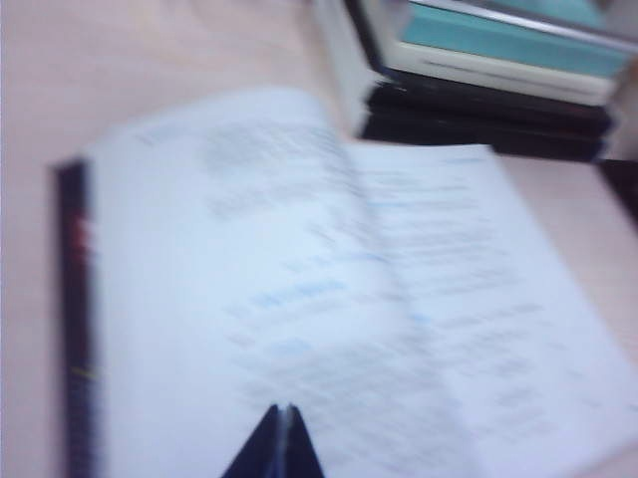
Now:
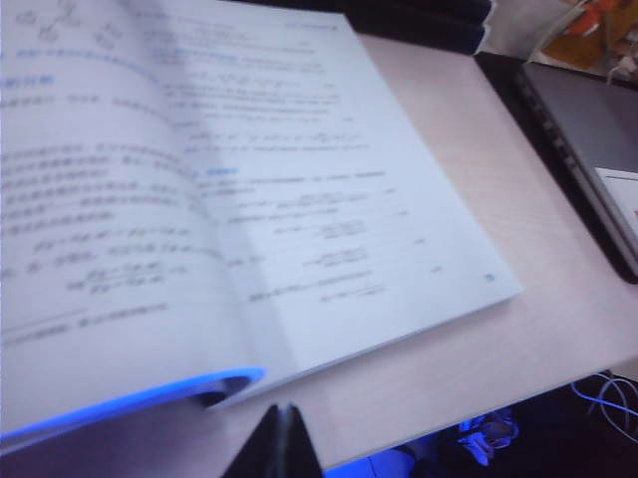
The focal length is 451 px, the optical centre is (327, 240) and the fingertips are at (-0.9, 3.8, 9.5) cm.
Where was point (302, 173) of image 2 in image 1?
[476, 314]
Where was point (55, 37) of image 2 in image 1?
[335, 245]
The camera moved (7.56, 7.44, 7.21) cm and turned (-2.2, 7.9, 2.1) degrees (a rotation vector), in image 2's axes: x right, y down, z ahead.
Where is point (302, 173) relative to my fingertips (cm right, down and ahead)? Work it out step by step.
Same point in image 1: (476, 314)
Lens distortion: small
Corrected for the turn = (476, 314) rotated by (2.2, -7.9, -2.1) degrees = (411, 290)
Parallax in y = 290 - 173 = 117 px
Pixels from centre = 290 - 240 = 50 px
Depth = (focal length × move down - pixels from centre × move ahead) / parallax = (451 × 7.44 - 50 × 7.21) / 117 = (3355.44 - 360.5) / 117 = 2994.94 / 117 = 25.6 cm
Right of the camera = (x - centre x) × depth / focal length = (302 - 327) × 25.6 / 451 = -1.4 cm
Down from the camera = (y - centre y) × depth / focal length = (173 - 240) × 25.6 / 451 = -3.8 cm
Offset = (right, down, depth) - fingertips = (-1.4, -3.8, 25.6) - (-0.9, 3.8, 9.5) = (-0.5, -7.6, 16.1) cm
If I closed now, would that point be between the fingertips? no
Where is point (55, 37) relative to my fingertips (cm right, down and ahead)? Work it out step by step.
Same point in image 1: (335, 245)
Lens distortion: small
Corrected for the turn = (335, 245) rotated by (2.2, -7.9, -2.1) degrees = (272, 228)
Parallax in x = 272 - 55 = 217 px
Pixels from centre = 272 - 327 = -55 px
Depth = (focal length × move right - pixels from centre × move ahead) / parallax = (451 × 7.56 - (-55) × 7.21) / 217 = (3409.56 - (-396.55)) / 217 = 3806.11 / 217 = 17.5 cm
Right of the camera = (x - centre x) × depth / focal length = (55 - 327) × 17.5 / 451 = -10.6 cm
Down from the camera = (y - centre y) × depth / focal length = (37 - 240) × 17.5 / 451 = -7.9 cm
Offset = (right, down, depth) - fingertips = (-10.6, -7.9, 17.5) - (-0.9, 3.8, 9.5) = (-9.7, -11.7, 8.0) cm
If I closed now, would that point be between the fingertips? no
